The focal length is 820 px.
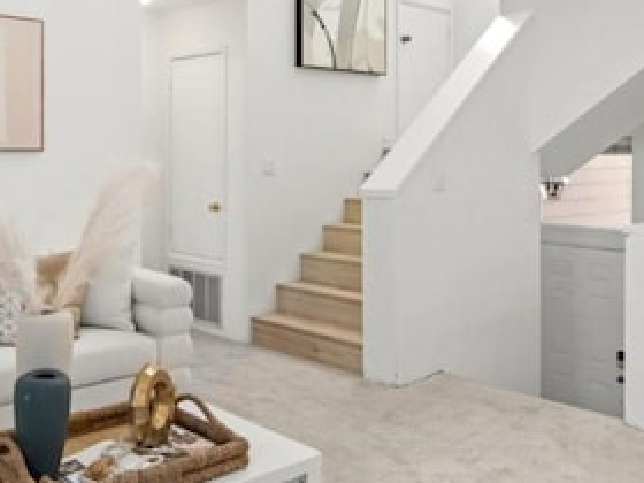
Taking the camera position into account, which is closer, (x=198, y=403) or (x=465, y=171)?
(x=198, y=403)

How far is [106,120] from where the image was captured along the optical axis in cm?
449

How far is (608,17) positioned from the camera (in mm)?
4765

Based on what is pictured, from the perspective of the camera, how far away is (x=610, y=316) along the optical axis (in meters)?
5.58

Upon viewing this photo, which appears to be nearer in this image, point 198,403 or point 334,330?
point 198,403

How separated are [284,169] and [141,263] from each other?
1150 mm

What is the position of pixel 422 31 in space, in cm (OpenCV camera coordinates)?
(80, -171, 660)

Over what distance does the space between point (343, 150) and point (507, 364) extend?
1.83 metres

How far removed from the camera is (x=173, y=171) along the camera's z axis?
583 centimetres

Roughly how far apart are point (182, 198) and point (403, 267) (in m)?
2.02

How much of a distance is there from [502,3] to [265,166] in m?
1.80

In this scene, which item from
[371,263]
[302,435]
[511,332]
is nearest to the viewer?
[302,435]

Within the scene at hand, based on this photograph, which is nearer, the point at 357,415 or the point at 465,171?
the point at 357,415

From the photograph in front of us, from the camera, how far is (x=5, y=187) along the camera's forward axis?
4.05 metres

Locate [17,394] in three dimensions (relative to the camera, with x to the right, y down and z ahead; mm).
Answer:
(-778, 390, 2054)

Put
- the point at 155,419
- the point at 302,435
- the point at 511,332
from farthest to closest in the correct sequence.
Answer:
1. the point at 511,332
2. the point at 302,435
3. the point at 155,419

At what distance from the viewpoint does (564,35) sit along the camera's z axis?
4.90 meters

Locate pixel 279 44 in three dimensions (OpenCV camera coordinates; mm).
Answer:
(-288, -1329, 5412)

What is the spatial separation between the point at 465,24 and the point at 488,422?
12.9 feet

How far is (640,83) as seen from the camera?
4941mm

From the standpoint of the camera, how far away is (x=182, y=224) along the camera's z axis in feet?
19.0

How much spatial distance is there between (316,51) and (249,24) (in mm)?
591

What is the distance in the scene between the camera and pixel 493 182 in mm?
4929
